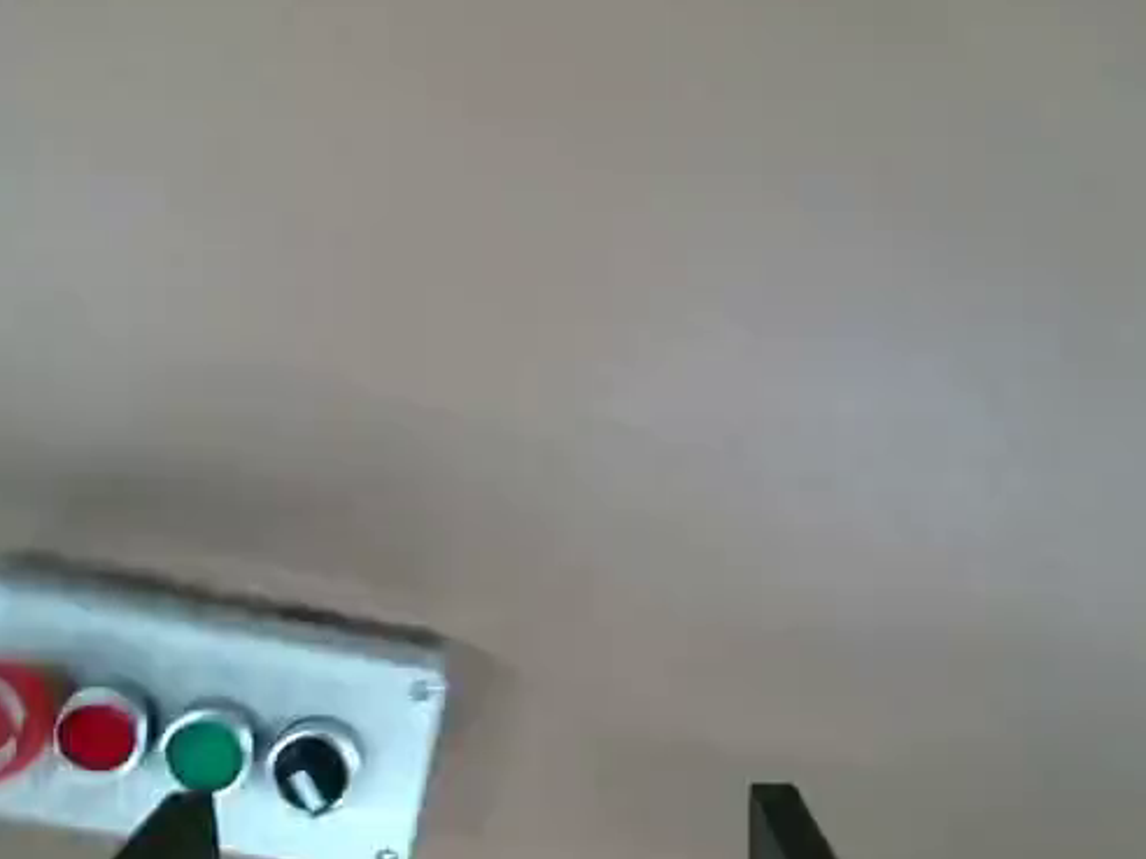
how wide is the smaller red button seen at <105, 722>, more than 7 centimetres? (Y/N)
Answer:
N
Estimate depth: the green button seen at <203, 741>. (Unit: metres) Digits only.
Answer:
0.278
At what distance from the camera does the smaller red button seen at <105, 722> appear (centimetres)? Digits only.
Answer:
27.6
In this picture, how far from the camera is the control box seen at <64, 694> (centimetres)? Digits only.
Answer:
28.2
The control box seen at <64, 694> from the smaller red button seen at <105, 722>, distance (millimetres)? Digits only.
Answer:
19
